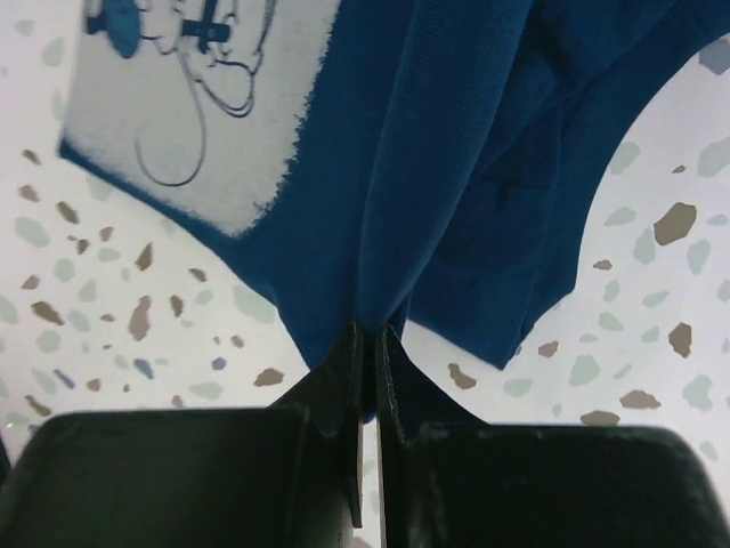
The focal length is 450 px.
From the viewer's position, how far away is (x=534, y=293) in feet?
0.726

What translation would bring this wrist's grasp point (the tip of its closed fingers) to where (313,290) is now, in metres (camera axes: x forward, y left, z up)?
(0.060, 0.027, 0.013)

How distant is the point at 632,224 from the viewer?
21.0 centimetres

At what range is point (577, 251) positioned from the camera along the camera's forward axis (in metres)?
0.215

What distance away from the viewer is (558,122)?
0.627 ft

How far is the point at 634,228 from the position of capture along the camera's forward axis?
0.691ft

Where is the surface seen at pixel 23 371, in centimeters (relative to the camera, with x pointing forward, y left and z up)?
(28.4, 22.5, -5.8)

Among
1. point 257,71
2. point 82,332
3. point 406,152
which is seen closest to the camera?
point 406,152

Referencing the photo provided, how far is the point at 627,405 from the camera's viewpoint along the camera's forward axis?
243 millimetres

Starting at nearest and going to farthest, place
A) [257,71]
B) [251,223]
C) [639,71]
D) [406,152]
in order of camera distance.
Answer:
1. [406,152]
2. [639,71]
3. [257,71]
4. [251,223]

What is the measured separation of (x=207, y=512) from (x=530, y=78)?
0.634 feet

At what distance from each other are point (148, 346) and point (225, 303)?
0.060m

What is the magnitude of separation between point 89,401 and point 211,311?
115 millimetres

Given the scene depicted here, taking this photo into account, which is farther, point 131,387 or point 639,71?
point 131,387

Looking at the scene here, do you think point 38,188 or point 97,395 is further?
point 97,395

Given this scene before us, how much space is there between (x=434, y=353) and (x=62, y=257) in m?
0.216

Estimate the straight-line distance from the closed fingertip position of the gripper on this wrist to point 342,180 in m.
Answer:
0.079

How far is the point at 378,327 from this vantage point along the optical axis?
13.9 cm

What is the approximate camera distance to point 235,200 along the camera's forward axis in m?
0.224

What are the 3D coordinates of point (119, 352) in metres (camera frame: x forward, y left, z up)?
(0.270, 0.155, -0.043)

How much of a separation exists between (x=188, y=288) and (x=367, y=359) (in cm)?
16.4

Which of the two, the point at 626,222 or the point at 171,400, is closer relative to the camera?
the point at 626,222

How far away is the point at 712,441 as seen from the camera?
245mm

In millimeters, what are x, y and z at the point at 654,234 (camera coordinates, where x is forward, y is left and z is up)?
(211, -133, 22)

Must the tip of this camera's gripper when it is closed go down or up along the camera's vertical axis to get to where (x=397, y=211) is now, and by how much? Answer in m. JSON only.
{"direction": "up", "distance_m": 0.040}

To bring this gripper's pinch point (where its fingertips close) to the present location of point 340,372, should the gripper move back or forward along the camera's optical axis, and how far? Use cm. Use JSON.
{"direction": "back", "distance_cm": 4.8}

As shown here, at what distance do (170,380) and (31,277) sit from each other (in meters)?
0.099
